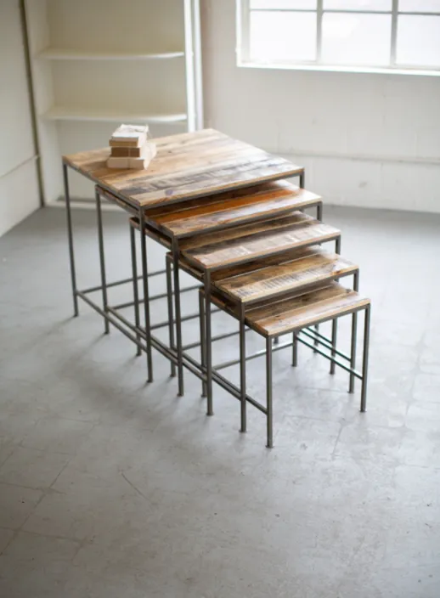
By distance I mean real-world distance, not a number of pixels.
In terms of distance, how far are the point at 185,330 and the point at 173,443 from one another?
41.3 inches

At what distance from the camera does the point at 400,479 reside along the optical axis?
3.95 m

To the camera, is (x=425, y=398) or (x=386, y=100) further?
(x=386, y=100)

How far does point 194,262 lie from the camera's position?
4172 mm

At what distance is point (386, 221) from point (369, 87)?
3.03 ft

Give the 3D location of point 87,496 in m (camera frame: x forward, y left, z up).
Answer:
(3.89, 0.54, -0.81)

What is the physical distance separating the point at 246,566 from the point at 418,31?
4.16m

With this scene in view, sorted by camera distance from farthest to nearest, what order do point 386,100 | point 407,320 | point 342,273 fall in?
point 386,100 > point 407,320 > point 342,273

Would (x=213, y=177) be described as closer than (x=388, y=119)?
Yes

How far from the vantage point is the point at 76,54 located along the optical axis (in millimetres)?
6352

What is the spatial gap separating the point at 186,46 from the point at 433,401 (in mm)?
3063

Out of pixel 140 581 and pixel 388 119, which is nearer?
pixel 140 581

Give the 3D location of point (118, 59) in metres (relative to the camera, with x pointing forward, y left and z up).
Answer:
(6.50, 0.70, 1.64)

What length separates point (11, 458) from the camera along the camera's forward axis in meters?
4.14

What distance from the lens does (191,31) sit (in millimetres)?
6398

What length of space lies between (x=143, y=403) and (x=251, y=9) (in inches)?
130

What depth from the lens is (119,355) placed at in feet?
16.3

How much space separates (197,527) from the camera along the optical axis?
370 centimetres

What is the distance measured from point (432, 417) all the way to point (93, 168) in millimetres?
2027

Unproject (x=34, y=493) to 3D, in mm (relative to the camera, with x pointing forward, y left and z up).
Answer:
(3916, 769, -807)

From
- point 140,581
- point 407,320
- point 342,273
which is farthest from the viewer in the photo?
point 407,320

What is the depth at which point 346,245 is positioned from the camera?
6.13m

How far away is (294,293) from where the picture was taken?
4336mm
